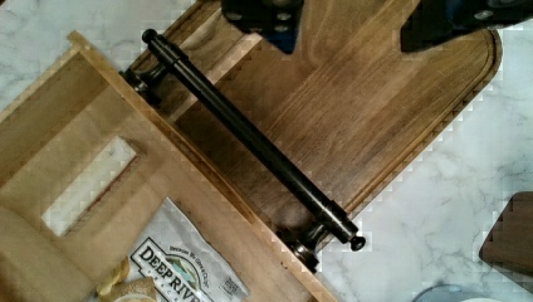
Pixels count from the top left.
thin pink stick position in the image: not in view
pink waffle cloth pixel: no pink waffle cloth visible
the chip bag at (182,267) depth from viewpoint (cm): 38.6
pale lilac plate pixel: not in view
depth to the dark cutting board at (377,107) (cm): 44.5
